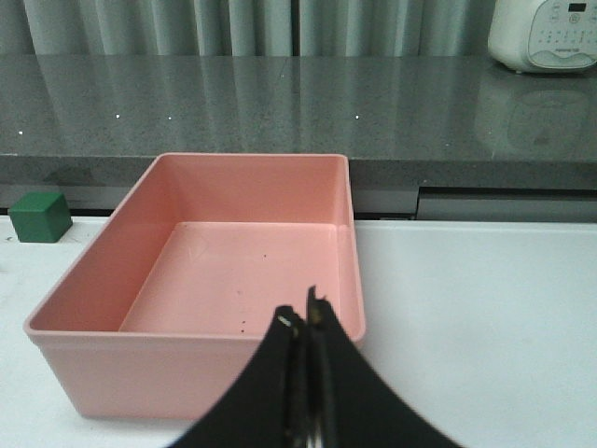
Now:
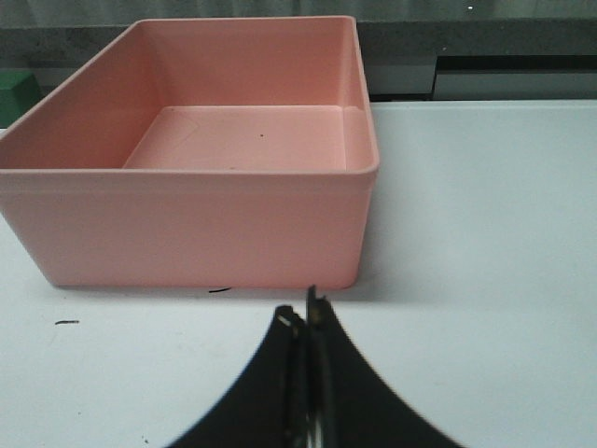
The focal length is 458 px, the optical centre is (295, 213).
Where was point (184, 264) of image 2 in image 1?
[197, 403]
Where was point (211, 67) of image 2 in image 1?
[221, 192]
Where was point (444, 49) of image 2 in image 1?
[425, 181]
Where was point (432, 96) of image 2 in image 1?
[416, 216]
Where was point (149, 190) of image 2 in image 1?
[174, 349]
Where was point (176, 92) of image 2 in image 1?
[189, 211]
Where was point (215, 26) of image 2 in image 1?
[227, 160]
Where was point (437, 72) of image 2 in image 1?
[420, 197]
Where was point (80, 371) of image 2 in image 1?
out of view
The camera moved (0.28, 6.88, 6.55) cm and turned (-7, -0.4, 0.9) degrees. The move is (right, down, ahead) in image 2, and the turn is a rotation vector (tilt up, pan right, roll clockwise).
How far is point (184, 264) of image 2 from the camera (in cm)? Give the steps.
Match in image 1: (197, 403)
Lens distortion: small
Corrected for the turn = (197, 403) rotated by (7, 0.4, -0.9) degrees = (207, 341)
Parallax in y = 341 − 264 = 77 px
Pixels from centre = 341 − 213 = 128 px
Depth = (focal length × move down − pixels from centre × move ahead) ÷ parallax = (458 × 6.88 − 128 × 6.55) ÷ 77 = (3151.04 − 838.4) ÷ 77 = 2312.64 ÷ 77 = 30.0 cm
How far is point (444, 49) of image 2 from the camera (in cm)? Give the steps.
Match in image 1: (425, 181)
Lens distortion: small
Corrected for the turn = (425, 181) rotated by (7, 0.4, -0.9) degrees = (430, 122)
Parallax in y = 122 − 49 = 73 px
Pixels from centre = 122 − 213 = -91 px
Depth = (focal length × move down − pixels from centre × move ahead) ÷ parallax = (458 × 6.88 − (-91) × 6.55) ÷ 73 = (3151.04 − (-596.05)) ÷ 73 = 3747.09 ÷ 73 = 51.3 cm
